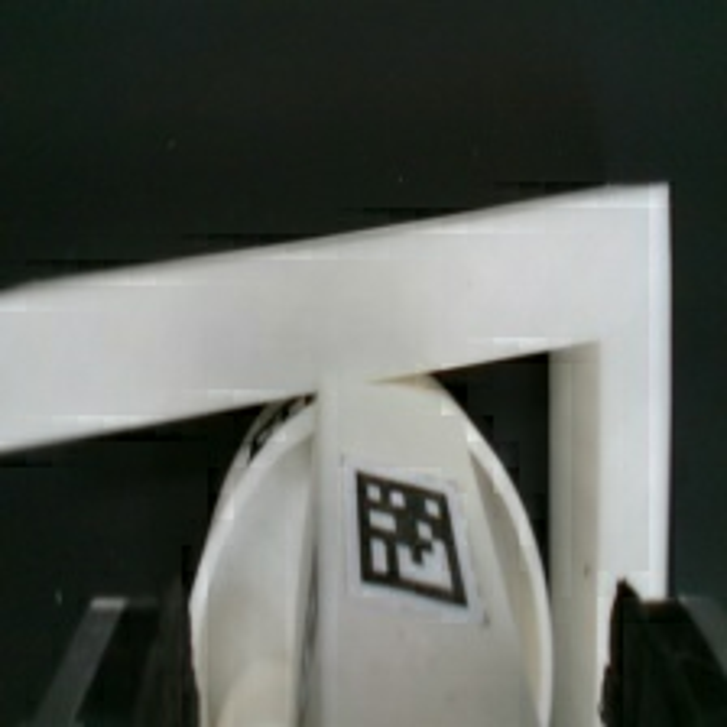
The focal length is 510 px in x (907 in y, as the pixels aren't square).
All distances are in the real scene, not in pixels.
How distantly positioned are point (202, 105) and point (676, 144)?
0.470ft

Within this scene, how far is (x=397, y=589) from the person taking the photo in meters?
0.09

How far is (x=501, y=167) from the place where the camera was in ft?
0.51

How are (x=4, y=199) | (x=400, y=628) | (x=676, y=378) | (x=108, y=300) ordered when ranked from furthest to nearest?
(x=676, y=378), (x=4, y=199), (x=108, y=300), (x=400, y=628)

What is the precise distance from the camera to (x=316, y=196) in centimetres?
15.0

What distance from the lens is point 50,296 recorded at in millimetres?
117

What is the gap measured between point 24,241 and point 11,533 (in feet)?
0.16

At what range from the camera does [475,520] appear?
0.344ft

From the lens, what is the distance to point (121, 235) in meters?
0.15

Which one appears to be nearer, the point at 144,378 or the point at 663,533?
the point at 144,378

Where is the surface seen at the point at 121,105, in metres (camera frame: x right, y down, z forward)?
(-0.068, -0.039, 0.142)

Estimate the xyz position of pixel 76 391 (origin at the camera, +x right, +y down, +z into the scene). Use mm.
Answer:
(-68, 4, 120)

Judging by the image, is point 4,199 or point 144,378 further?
point 4,199

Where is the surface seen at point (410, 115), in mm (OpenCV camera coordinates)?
(12, -40, 151)

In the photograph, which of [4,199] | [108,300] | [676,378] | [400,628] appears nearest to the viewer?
[400,628]

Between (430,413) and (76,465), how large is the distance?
104 millimetres

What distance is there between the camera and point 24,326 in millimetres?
117

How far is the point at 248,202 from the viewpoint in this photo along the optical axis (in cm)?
14.8

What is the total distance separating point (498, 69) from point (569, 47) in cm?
2.2

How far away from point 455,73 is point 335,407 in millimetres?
70

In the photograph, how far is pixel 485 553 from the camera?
0.326ft

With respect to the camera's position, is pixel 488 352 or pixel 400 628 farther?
pixel 488 352
